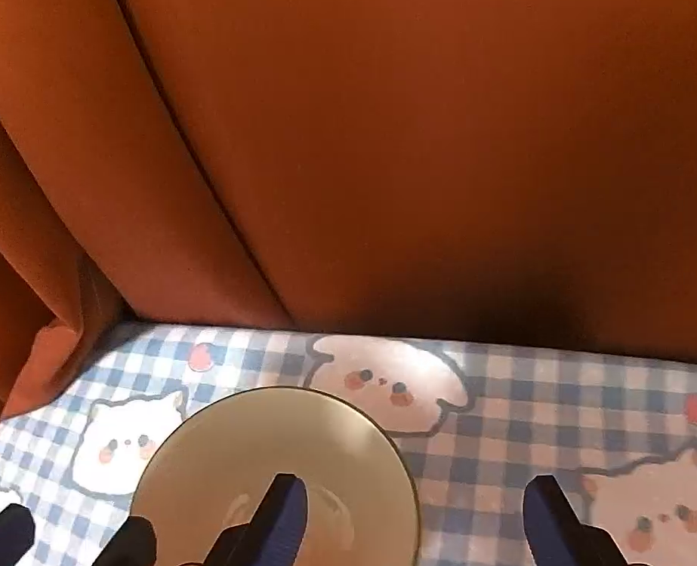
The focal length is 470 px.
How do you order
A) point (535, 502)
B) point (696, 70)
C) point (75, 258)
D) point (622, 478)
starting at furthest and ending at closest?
point (75, 258)
point (622, 478)
point (696, 70)
point (535, 502)

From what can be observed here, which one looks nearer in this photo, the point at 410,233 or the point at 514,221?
the point at 514,221

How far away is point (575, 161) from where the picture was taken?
0.184m

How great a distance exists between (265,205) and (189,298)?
0.106 meters

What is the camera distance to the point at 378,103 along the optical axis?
0.187 meters

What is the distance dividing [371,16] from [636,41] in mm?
100

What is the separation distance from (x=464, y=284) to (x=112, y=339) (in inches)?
11.16

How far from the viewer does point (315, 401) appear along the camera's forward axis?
0.197m

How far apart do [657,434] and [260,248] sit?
0.855 feet

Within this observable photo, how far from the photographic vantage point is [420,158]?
0.669 ft

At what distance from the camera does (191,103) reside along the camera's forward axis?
200 millimetres

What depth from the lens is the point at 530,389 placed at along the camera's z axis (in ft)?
0.849

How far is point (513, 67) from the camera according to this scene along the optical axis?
16.1cm

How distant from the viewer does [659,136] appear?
0.527ft

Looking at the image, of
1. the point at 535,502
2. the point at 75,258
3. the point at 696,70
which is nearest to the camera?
the point at 535,502

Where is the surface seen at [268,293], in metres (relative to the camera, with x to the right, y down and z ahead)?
(-0.053, 0.006, 0.304)

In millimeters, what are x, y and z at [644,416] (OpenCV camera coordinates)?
(177, 75, 230)

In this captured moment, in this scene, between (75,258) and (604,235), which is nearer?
(604,235)

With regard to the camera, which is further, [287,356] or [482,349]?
[287,356]

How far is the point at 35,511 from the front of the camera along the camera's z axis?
0.250 meters

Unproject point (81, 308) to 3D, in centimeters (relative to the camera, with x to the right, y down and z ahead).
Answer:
(-18.6, 0.9, 28.5)

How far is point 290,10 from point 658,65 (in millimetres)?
143

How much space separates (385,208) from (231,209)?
84 millimetres
